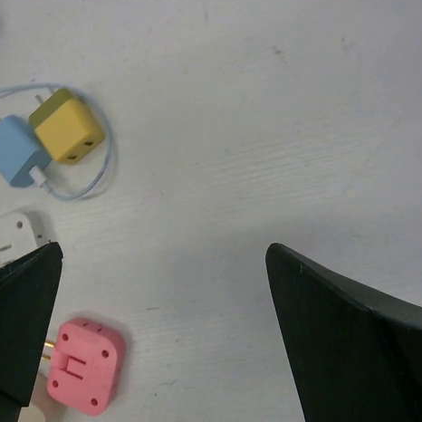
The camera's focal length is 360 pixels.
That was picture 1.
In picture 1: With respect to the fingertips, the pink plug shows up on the left side of the frame.
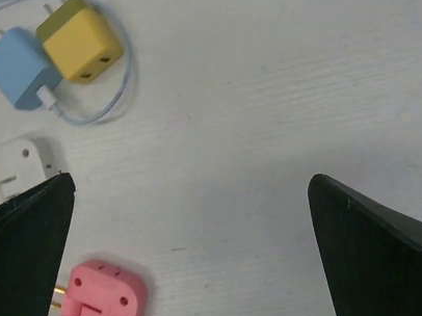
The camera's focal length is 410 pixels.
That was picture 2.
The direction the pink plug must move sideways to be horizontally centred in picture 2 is right.
